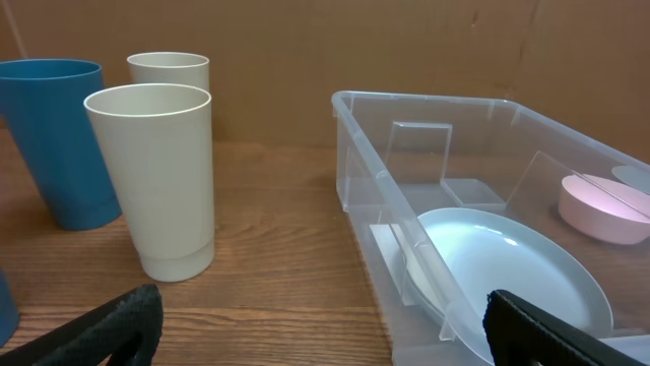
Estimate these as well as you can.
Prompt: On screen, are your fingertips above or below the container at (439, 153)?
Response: below

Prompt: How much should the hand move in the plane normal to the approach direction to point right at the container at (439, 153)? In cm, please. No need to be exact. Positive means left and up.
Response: -17, -10

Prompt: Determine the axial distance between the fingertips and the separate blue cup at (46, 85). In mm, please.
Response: 215

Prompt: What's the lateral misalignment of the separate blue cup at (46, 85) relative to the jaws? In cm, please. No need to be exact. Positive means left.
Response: 24

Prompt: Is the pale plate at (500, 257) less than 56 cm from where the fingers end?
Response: yes

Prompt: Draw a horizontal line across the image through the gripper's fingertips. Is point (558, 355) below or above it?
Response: below

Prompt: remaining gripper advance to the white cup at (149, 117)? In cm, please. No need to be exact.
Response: 15

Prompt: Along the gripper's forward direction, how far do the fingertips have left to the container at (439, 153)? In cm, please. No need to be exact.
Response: 39

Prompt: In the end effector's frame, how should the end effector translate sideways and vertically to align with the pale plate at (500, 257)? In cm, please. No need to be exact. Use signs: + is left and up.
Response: -18, -15

